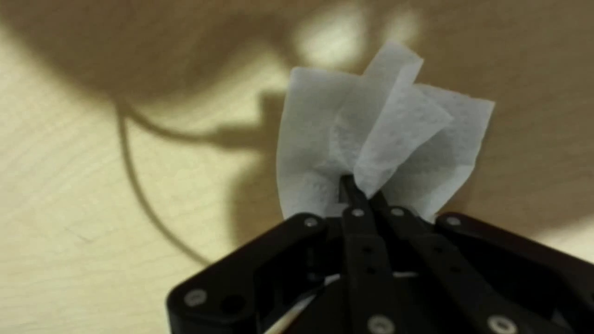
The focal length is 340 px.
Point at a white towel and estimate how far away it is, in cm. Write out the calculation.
Location: (316, 134)
Edge pixels: (280, 128), (485, 132)
Size in the image = √((485 − 280)² + (132 − 128)²) = 205 px
Real size ≈ 9.4 cm
Depth = focal length × real size / size in the image = 340 × 9.4 / 205 = 15.6 cm
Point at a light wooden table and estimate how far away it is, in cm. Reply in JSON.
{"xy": [152, 185], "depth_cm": 20.1}
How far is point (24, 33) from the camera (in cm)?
18.1
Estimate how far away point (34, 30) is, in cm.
17.9
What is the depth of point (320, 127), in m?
0.169
